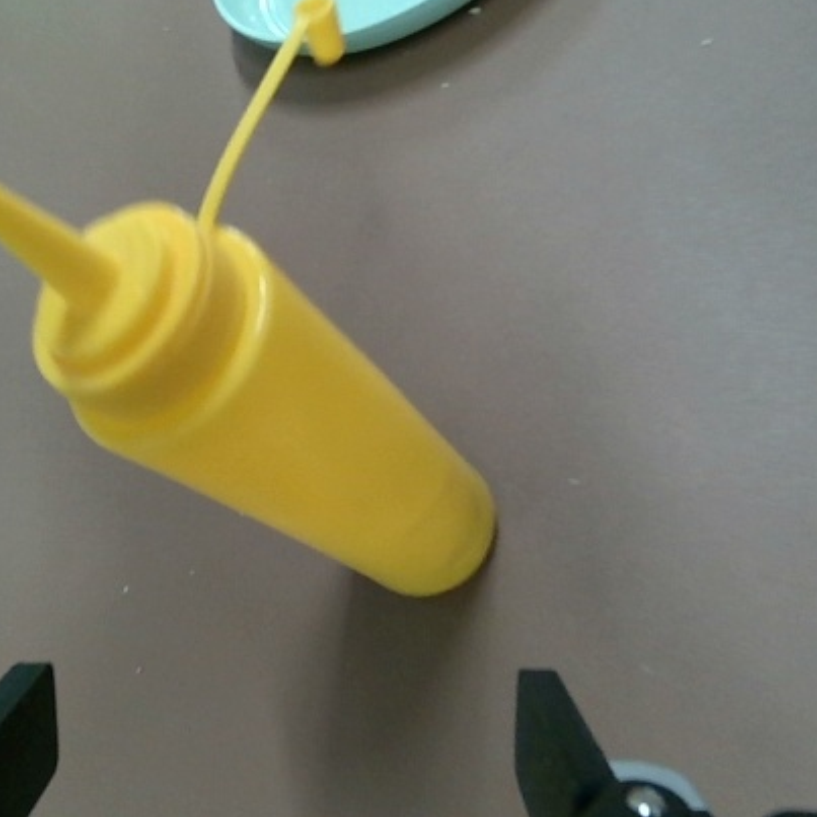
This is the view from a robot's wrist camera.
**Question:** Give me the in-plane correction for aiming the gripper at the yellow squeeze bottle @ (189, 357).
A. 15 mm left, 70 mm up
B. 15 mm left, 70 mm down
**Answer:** A.

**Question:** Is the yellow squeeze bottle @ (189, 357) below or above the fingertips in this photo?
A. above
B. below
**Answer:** A.

